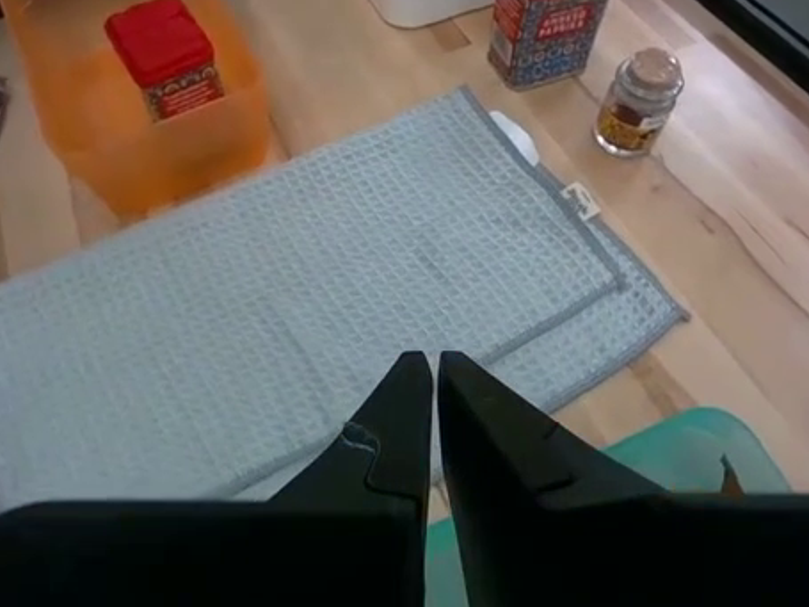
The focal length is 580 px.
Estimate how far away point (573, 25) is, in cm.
38.4
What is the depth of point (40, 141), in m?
0.401
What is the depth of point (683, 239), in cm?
35.0
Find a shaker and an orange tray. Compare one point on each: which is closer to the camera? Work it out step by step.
Shaker: at (640, 98), depth ≈ 34.5 cm
Orange tray: at (72, 118), depth ≈ 40.7 cm
Compare the depths: 34.5 < 40.7
Closer: shaker
